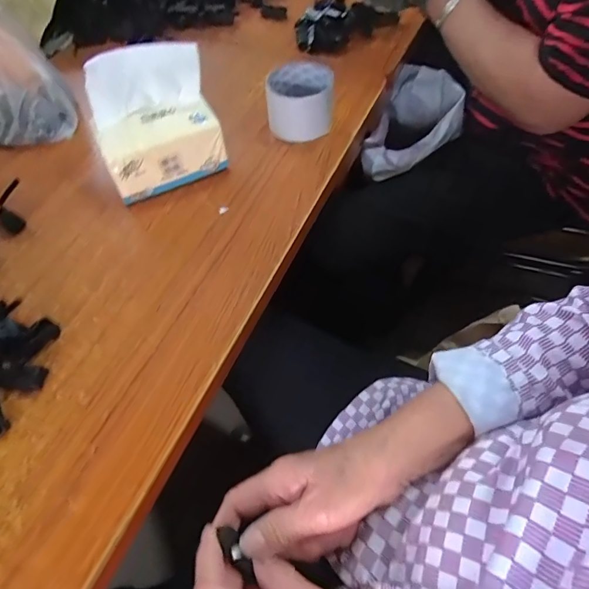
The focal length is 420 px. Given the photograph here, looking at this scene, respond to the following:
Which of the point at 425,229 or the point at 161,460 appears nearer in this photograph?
the point at 161,460

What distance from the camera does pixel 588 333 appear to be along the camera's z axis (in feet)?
1.002

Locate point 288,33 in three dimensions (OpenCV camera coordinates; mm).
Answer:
(-9, -427, 682)

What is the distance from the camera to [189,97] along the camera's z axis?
0.464 m

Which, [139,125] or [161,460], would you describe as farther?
[139,125]

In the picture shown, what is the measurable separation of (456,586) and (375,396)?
0.225 meters

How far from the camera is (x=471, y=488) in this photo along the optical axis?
0.253 meters

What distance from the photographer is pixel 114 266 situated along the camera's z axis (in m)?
0.440

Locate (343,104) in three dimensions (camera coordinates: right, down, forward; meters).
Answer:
(0.084, -0.325, 0.712)

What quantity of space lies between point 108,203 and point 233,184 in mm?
149

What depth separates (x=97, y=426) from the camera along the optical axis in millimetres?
354

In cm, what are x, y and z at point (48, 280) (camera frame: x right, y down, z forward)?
(-25.5, -1.4, 43.3)

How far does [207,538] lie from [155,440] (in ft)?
0.356

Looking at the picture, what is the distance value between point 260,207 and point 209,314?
0.156m

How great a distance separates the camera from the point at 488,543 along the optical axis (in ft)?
0.754

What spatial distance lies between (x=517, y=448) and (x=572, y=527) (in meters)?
0.064

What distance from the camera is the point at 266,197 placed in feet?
1.666

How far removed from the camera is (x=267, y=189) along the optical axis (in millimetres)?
515

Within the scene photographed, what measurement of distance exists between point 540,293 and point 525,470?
662 millimetres

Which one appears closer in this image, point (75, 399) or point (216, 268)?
point (75, 399)

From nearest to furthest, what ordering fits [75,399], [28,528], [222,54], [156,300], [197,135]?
[28,528] < [75,399] < [156,300] < [197,135] < [222,54]

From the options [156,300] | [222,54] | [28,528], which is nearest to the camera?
[28,528]

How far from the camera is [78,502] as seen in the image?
32.5 centimetres
